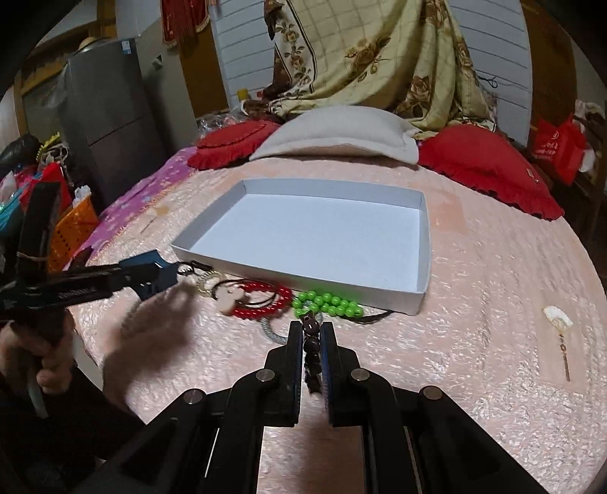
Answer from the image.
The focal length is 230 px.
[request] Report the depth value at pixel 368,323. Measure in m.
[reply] 0.21 m.
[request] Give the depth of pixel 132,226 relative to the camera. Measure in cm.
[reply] 46 cm.
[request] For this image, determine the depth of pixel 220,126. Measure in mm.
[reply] 968 mm.
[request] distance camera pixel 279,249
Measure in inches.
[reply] 12 in.
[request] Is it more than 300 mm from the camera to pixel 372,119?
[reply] Yes.
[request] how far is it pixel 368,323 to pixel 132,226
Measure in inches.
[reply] 23 in.
